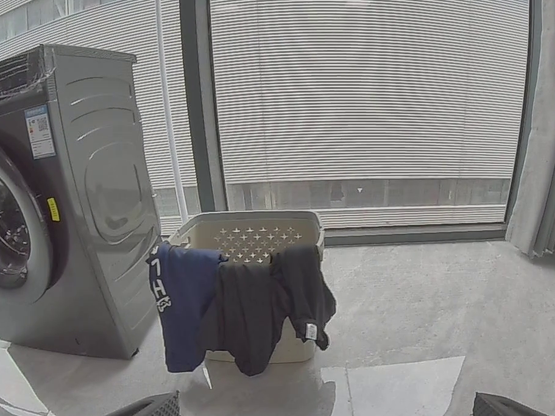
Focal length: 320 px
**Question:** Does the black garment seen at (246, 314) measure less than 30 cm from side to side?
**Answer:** yes

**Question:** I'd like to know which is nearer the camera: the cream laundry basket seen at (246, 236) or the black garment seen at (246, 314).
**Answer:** the black garment

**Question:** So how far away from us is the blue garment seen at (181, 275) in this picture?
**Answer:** 0.658 m

